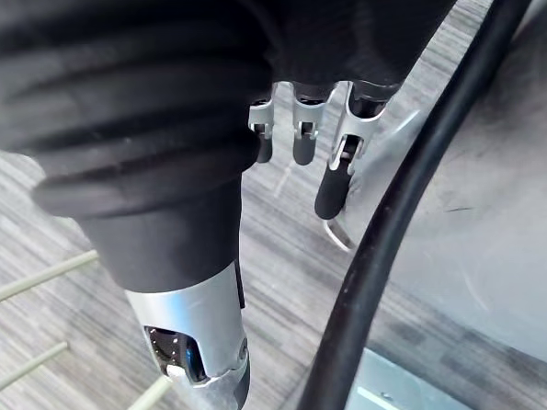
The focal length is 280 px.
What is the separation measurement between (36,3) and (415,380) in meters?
0.689

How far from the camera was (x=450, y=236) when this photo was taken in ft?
0.309

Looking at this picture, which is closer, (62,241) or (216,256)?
(216,256)

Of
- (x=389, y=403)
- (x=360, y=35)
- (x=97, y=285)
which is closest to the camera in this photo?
(x=360, y=35)

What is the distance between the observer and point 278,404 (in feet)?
2.079

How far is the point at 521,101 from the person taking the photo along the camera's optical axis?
0.067m

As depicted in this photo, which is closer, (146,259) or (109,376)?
(146,259)

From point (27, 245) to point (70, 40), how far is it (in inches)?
39.61

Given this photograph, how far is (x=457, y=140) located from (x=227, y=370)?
0.312ft

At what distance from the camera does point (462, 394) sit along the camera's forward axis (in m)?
0.525

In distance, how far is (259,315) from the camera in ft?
2.005

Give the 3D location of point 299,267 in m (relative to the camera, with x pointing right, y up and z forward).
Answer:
(0.054, -0.130, 0.572)

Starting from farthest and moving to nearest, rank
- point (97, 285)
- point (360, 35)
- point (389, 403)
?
point (97, 285), point (389, 403), point (360, 35)

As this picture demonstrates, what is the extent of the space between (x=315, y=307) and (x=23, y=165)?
83.9cm

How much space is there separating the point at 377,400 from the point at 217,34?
55.6 cm

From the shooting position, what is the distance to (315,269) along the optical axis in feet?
1.850

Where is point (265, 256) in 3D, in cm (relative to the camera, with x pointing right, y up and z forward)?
(-1.7, -11.2, 58.8)

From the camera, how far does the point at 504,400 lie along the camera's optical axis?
20.18 inches

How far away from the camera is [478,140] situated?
7.8cm

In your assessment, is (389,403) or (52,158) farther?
(389,403)

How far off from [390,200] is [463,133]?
3.7 centimetres

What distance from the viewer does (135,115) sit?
0.146 ft

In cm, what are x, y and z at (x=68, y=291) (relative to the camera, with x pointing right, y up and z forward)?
(-58.2, -24.7, 76.2)
